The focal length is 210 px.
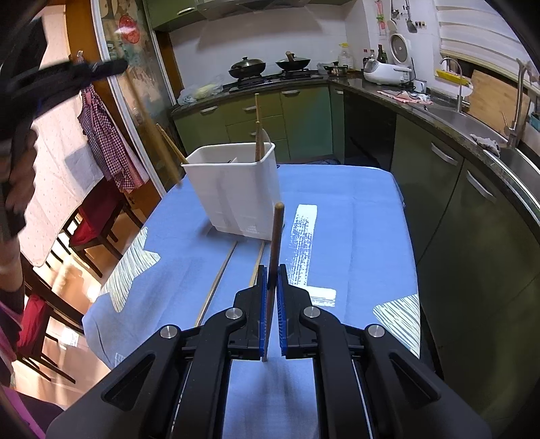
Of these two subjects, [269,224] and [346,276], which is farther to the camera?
[269,224]

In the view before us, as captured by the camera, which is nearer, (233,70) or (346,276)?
(346,276)

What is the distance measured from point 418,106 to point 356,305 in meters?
0.87

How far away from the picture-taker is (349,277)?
0.29 m

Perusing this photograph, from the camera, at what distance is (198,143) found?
5.294ft

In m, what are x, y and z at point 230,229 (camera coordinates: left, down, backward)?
(0.072, 0.012, -0.386)

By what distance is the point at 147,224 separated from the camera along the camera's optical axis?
48.1cm

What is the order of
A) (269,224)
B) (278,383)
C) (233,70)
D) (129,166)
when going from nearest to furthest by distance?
(278,383) → (269,224) → (129,166) → (233,70)

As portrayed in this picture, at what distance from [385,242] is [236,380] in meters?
0.31

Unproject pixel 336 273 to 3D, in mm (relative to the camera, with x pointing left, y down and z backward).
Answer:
(-103, 76, -297)

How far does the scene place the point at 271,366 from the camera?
0.713ft

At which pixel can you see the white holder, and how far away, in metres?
(236,196), 0.306 metres

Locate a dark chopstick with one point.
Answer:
[274, 243]

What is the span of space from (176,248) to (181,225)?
2.71 inches

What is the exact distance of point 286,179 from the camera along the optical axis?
49.5 cm

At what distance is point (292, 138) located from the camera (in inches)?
65.78

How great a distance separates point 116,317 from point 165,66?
198.1 centimetres

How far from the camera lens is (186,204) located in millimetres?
507

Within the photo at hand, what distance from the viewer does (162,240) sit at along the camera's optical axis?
0.42m

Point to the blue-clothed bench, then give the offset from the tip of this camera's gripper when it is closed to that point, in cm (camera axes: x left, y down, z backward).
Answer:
(354, 220), offset (-16.0, -4.2, -23.5)
